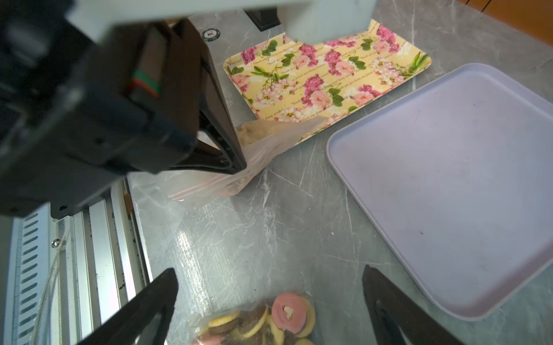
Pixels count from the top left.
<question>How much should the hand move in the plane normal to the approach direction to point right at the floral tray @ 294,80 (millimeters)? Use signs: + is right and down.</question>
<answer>[38, -65]</answer>
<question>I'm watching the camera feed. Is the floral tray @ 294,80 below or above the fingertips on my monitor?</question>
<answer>above</answer>
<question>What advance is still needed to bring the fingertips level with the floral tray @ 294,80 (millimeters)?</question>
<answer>293</answer>
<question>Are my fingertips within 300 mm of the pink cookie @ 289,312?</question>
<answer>yes</answer>
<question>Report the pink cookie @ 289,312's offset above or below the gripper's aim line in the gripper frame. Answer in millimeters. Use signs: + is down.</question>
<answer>98</answer>
